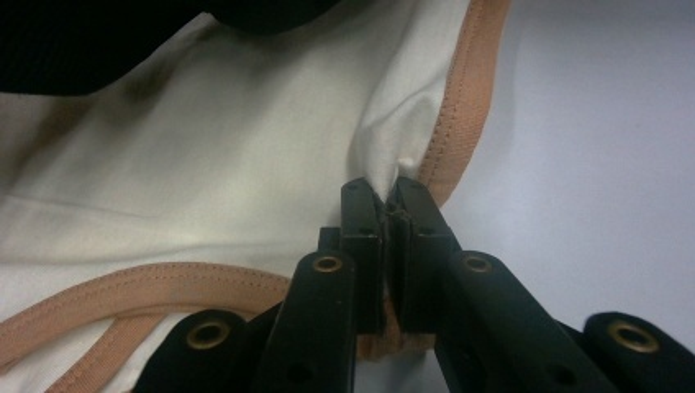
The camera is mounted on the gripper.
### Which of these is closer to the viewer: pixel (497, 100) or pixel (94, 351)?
pixel (94, 351)

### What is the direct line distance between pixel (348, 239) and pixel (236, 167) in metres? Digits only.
0.06

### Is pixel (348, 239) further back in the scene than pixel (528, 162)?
Nope

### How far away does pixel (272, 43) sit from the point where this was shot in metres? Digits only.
0.15

